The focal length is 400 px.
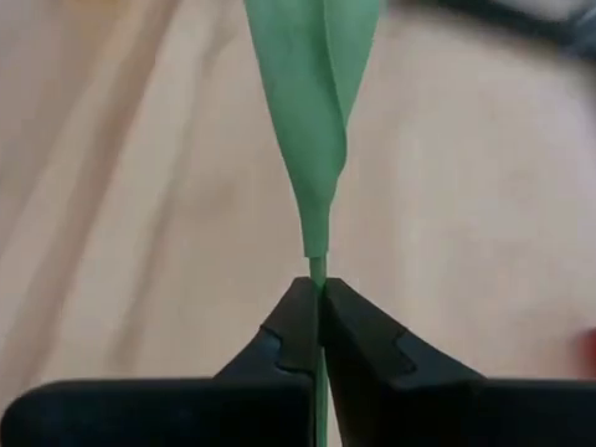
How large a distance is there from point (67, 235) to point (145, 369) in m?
0.102

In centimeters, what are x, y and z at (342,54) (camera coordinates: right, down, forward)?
(1.0, -4.1, 9.7)

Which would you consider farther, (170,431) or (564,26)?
(564,26)

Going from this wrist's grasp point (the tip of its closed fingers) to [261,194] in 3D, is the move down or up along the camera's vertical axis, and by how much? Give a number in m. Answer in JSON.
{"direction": "up", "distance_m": 0.042}

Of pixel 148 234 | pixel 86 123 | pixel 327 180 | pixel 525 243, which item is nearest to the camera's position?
pixel 327 180

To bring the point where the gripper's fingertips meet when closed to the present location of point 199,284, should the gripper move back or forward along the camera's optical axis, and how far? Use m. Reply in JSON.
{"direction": "forward", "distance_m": 0.160}

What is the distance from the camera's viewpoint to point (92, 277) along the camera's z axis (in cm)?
25.1

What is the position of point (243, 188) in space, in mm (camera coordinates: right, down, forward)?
(-42, -28, 312)

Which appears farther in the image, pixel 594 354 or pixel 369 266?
pixel 594 354

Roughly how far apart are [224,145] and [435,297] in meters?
0.207

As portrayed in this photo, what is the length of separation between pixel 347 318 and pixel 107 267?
221mm

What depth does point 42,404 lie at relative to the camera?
0.033 metres

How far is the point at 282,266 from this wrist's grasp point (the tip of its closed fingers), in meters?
0.186

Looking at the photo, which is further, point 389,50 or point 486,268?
point 389,50

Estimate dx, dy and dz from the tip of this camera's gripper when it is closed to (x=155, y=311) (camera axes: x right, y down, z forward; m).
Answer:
(-0.098, 0.037, 0.145)

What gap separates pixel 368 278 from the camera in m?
0.310

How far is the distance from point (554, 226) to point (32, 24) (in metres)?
0.501

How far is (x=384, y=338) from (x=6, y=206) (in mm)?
276

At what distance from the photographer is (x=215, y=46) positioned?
0.366m

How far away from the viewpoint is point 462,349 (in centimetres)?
30.9

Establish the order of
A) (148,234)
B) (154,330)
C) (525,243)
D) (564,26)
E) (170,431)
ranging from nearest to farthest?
(170,431) → (154,330) → (148,234) → (525,243) → (564,26)

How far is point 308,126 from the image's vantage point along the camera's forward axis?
0.324 ft

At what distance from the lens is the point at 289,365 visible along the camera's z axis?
0.200 feet

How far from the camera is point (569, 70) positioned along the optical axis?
0.530m

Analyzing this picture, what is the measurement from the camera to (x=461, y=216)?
0.366 meters

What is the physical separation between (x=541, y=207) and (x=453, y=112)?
0.129 metres

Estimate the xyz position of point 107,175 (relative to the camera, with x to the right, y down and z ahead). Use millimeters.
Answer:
(-137, -35, 283)
